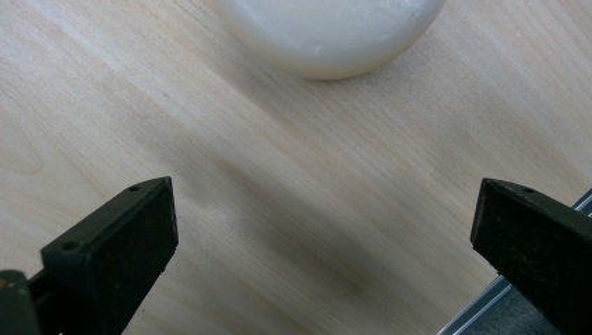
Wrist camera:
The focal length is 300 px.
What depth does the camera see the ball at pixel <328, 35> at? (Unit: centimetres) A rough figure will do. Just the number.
7
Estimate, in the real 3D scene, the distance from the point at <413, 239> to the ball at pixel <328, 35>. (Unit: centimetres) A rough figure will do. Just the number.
9
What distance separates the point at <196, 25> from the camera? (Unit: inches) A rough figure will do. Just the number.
4
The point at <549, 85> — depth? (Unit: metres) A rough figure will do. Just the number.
0.11
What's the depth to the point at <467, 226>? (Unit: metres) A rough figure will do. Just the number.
0.13
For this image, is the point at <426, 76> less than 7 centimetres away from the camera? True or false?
False.
